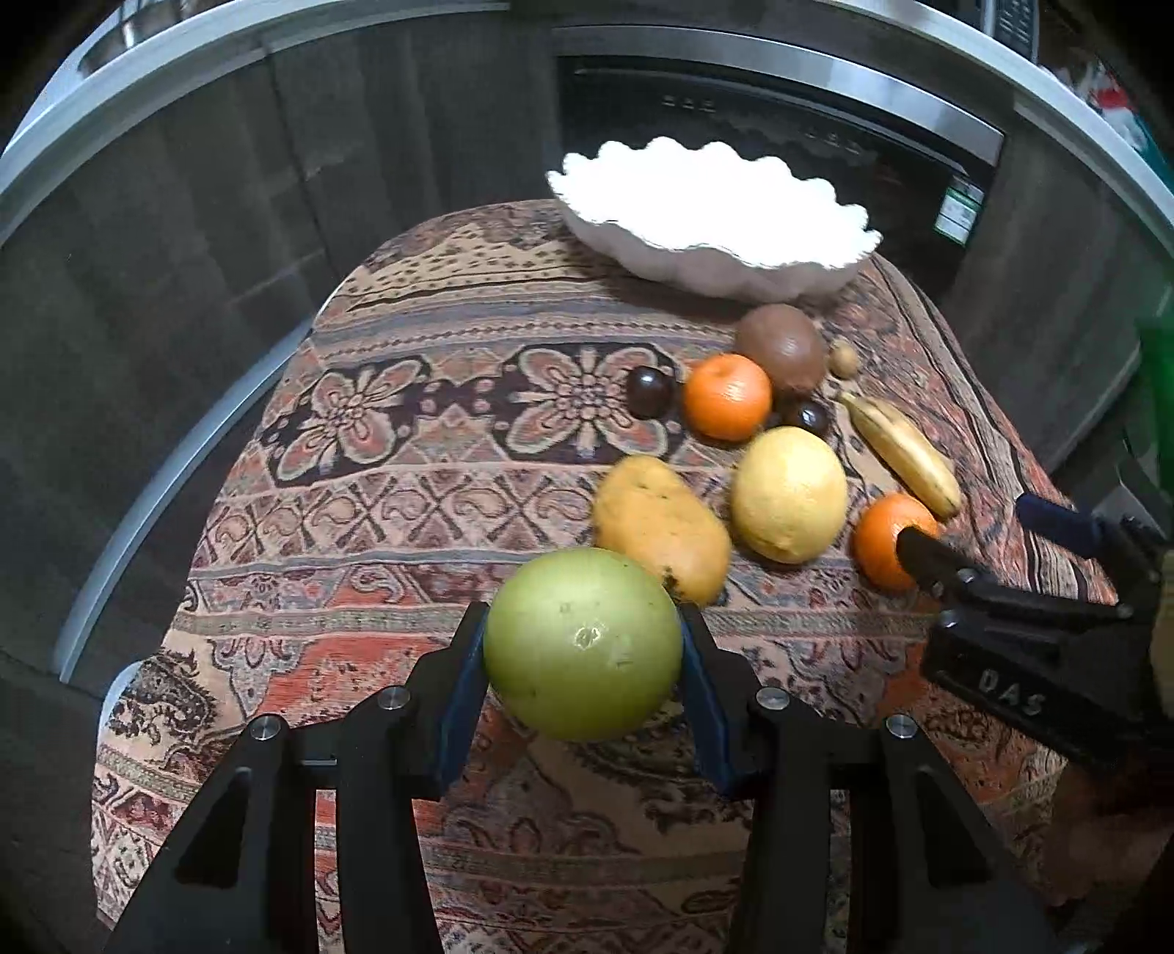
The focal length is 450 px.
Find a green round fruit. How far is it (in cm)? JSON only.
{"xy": [580, 630], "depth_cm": 8.7}
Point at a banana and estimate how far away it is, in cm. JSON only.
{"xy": [878, 422], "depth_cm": 21.9}
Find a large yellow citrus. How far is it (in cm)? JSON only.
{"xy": [789, 494], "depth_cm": 16.6}
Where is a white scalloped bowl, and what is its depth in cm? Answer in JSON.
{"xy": [706, 220], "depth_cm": 36.2}
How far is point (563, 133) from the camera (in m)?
0.52
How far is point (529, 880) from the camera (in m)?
0.13
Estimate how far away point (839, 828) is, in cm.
12.3
